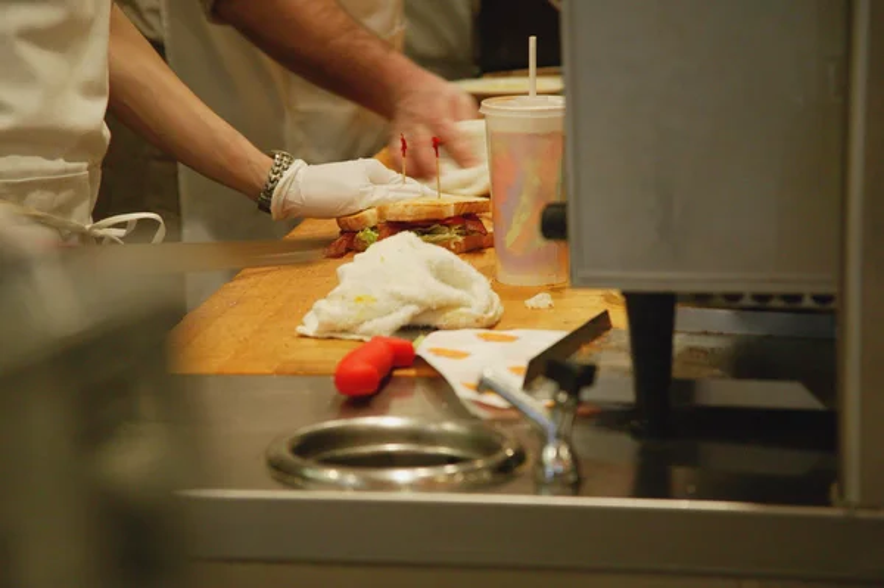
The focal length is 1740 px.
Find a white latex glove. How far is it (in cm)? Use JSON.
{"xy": [339, 189], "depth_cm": 173.3}
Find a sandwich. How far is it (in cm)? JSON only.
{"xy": [419, 221], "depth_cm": 166.9}
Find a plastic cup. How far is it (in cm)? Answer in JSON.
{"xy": [525, 186], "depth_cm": 146.9}
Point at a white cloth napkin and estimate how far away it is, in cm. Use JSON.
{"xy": [402, 294], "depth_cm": 130.8}
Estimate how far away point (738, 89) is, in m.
1.01
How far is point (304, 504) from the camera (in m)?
1.00
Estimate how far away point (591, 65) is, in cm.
101.9
